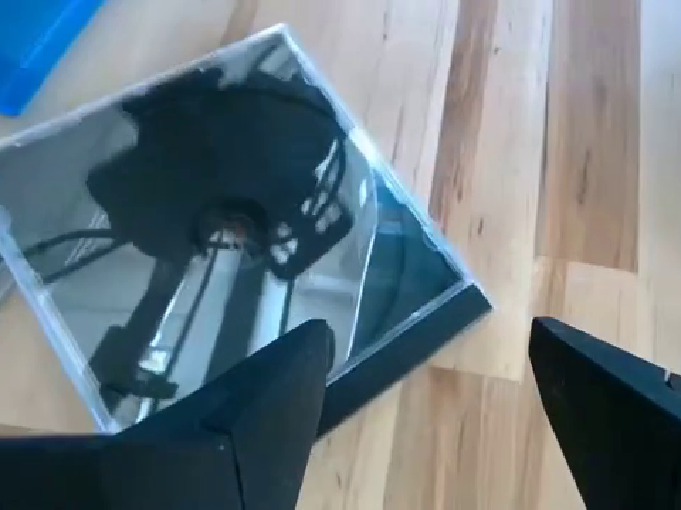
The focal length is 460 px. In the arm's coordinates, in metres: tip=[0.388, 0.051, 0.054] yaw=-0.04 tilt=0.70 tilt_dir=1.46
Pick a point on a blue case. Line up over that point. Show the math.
Blue case: at (0, 40)
Going straight down, the gripper lands at: (411, 361)
Gap right in the picture ≈ -0.163 m
Gap up in the picture ≈ 0.120 m
Picture right, in the arm's axes = (cos(yaw), sin(yaw)) = (cos(-0.04), sin(-0.04)) = (0.999, -0.040)
Picture up, in the arm's axes = (-sin(yaw), cos(yaw)) = (0.040, 0.999)
Move = gap right × picture right + gap up × picture up = -0.163 × (0.999, -0.040) + 0.120 × (0.040, 0.999) = (-0.158, 0.126) m
Goal = tip + move = (0.388, 0.051) + (-0.158, 0.126) = (0.230, 0.177) m
Length of the move = √((-0.158)² + 0.126²) = 0.202 m
Lined up already (within 0.02 m)? 0.202 ≥ 0.02, so no
